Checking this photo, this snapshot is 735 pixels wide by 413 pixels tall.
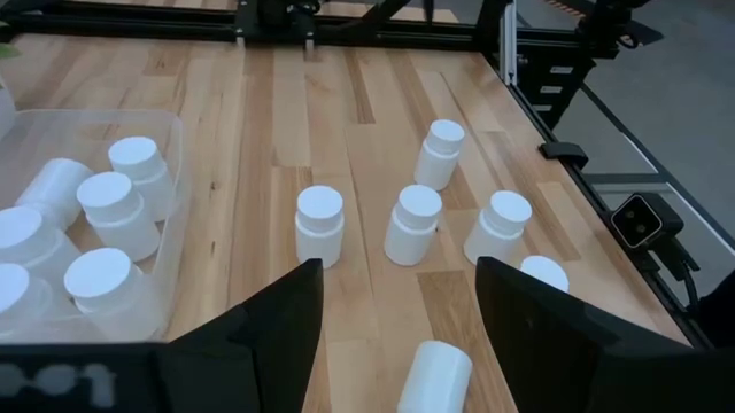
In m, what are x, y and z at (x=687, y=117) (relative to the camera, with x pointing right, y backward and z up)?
(2.018, -2.341, 0.590)

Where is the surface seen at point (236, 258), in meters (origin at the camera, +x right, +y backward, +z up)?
(-0.119, -0.329, -0.043)

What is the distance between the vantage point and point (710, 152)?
2.104 m

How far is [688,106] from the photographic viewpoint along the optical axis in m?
2.438

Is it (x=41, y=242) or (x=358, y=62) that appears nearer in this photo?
(x=41, y=242)

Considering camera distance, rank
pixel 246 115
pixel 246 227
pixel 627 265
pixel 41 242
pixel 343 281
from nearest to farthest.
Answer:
1. pixel 41 242
2. pixel 343 281
3. pixel 246 227
4. pixel 627 265
5. pixel 246 115

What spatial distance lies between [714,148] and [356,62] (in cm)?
253.7

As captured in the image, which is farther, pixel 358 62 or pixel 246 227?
pixel 358 62

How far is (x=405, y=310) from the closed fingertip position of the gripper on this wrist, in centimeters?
21.7

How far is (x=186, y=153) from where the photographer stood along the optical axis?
409 mm

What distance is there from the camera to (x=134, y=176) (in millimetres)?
298

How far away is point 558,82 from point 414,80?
34.3 centimetres

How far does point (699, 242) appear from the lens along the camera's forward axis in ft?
5.300

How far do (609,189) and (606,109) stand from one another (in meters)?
0.786

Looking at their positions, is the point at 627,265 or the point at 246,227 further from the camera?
the point at 627,265

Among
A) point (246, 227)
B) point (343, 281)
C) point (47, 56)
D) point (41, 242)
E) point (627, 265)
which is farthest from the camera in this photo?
point (47, 56)

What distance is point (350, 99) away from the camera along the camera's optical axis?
1.704 ft

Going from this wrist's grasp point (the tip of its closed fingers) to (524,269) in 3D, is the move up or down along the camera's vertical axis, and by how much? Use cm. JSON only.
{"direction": "down", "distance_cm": 2.4}

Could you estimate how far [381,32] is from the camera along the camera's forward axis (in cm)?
62.8

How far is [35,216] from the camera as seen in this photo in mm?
246

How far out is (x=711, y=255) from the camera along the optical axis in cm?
157.0

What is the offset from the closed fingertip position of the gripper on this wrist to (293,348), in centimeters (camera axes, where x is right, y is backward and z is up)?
(-2.6, 3.3, -0.9)

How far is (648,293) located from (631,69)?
309.7 cm

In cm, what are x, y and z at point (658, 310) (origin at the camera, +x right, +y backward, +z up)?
(27.1, -34.6, -9.4)

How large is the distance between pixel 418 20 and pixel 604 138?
1.830 meters

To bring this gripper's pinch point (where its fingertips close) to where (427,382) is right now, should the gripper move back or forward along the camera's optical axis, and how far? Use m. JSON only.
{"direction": "forward", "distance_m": 0.131}

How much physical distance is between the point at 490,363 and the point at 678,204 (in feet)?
6.662
